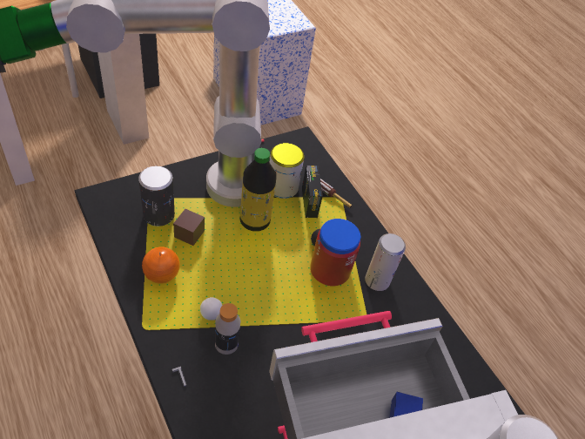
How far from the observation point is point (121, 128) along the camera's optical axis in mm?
2362

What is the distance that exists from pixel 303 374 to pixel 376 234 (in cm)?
65.7

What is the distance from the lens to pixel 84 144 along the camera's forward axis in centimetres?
241.0

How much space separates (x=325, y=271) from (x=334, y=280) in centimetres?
3.4

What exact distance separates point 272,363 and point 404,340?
0.161 meters

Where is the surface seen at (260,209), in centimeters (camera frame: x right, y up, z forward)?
(-6.6, 2.1, 122.1)

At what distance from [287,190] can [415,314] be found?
1.272 feet

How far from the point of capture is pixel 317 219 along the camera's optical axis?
1319 mm

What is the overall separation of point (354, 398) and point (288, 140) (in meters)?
0.876

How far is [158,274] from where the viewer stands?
3.684 ft

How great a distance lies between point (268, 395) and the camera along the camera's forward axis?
41.27 inches

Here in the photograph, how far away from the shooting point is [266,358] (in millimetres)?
1093

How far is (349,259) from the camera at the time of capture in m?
1.138

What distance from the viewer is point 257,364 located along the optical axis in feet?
3.555

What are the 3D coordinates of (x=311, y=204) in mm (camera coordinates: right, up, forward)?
(41, 33, 1281)

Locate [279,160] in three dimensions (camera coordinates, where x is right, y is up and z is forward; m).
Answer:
(-0.027, 0.126, 1.266)

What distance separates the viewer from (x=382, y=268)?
115.3 cm

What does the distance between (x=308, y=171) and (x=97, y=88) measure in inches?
62.65
